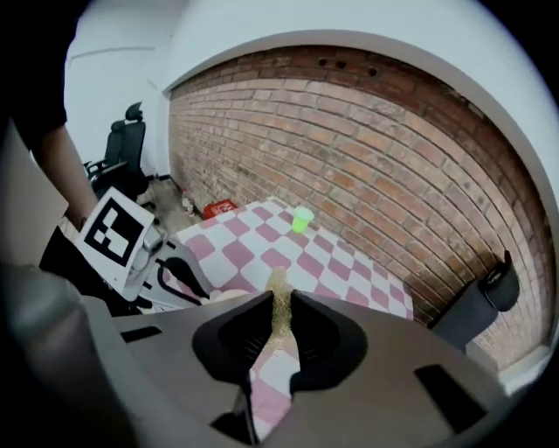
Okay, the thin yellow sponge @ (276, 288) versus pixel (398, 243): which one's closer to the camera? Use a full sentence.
Between the thin yellow sponge @ (276, 288) and pixel (398, 243), the one that comes first in depth is the thin yellow sponge @ (276, 288).
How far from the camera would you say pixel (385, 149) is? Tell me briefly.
Measured from the camera, pixel (385, 149) is 33.1 cm away.
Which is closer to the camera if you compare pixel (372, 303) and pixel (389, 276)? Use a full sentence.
Of pixel (372, 303) and pixel (389, 276), nearest the camera position is pixel (372, 303).
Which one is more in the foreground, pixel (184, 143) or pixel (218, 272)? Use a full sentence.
Measured from the camera, the closer of pixel (184, 143) and pixel (218, 272) is pixel (218, 272).
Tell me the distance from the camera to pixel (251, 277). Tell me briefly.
The scene depth at pixel (251, 277) is 32.2 cm.
